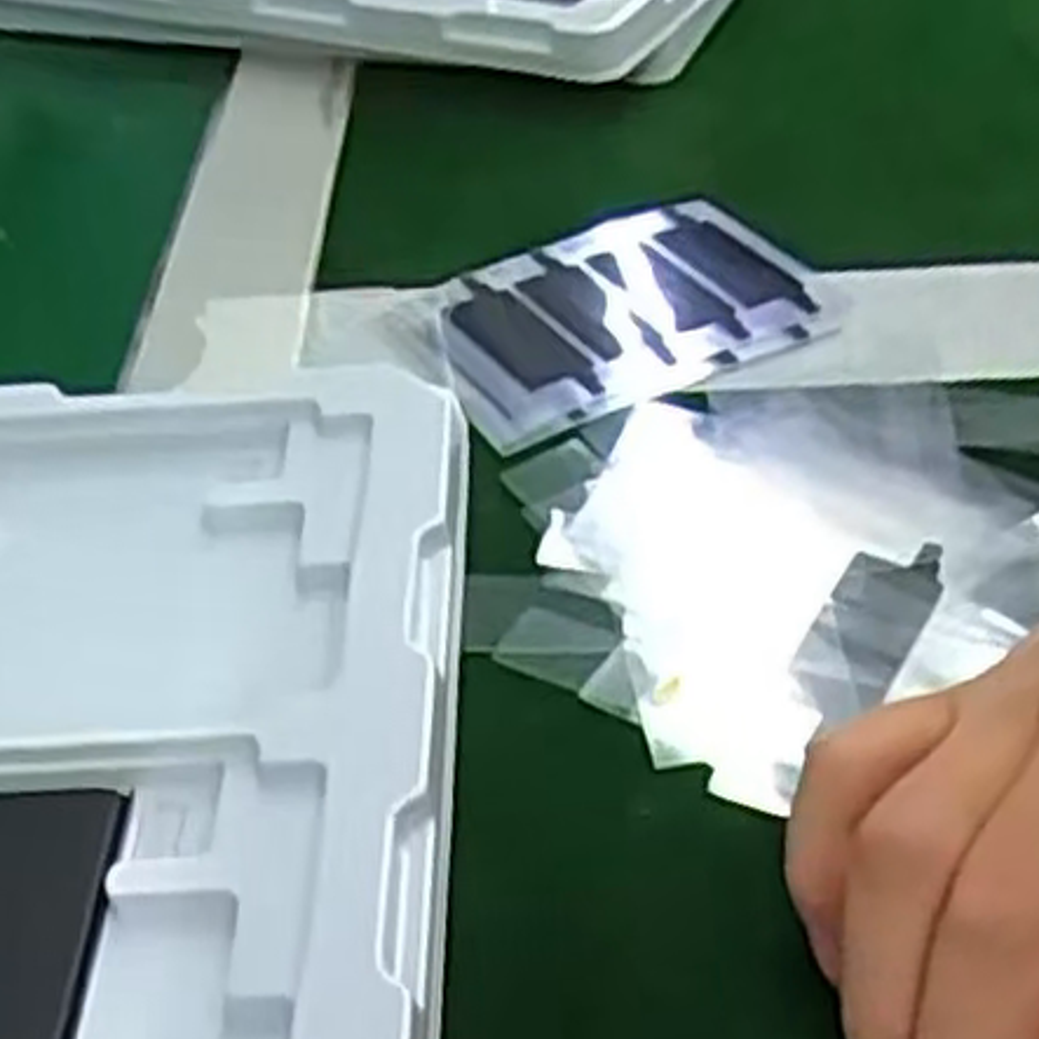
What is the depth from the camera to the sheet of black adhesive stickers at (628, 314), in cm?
38.7
